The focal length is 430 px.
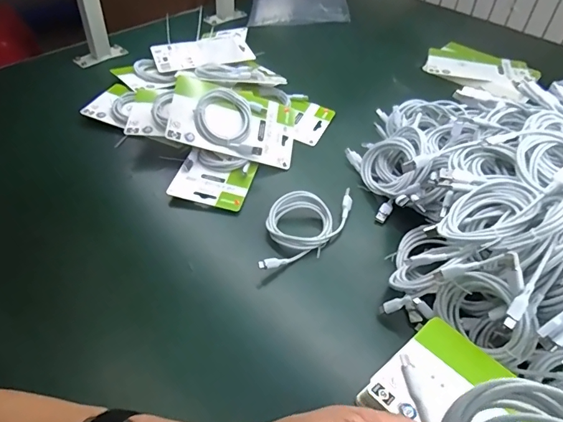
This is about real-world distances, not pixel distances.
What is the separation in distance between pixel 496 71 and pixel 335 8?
0.388 m

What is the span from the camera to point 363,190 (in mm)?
594

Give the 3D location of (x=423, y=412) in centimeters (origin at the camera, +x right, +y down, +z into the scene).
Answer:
(7.9, 11.3, 24.6)

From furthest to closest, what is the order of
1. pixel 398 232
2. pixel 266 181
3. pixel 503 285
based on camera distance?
pixel 266 181 → pixel 398 232 → pixel 503 285

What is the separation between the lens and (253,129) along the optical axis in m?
0.604

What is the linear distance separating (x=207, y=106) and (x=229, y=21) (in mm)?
492

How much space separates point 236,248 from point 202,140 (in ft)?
0.550

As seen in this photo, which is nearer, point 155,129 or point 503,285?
point 503,285

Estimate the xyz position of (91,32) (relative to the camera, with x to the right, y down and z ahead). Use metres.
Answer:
(-0.355, -0.332, 0.783)

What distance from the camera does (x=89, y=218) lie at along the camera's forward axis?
0.566m

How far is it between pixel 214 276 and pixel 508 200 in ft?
1.049

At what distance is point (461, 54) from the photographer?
852 mm

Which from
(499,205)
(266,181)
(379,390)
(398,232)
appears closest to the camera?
(379,390)

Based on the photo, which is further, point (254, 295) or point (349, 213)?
point (349, 213)

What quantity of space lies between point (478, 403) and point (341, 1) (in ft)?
3.228

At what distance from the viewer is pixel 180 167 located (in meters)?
0.586

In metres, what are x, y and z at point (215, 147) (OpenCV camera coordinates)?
(-0.092, -0.087, 0.586)

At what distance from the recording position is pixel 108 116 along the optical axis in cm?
66.7

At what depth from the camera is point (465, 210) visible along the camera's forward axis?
0.458 metres

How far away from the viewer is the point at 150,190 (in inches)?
22.54

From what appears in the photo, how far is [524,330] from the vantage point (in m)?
0.379

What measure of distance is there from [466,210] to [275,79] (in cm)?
41.8

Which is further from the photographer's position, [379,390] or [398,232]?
[398,232]
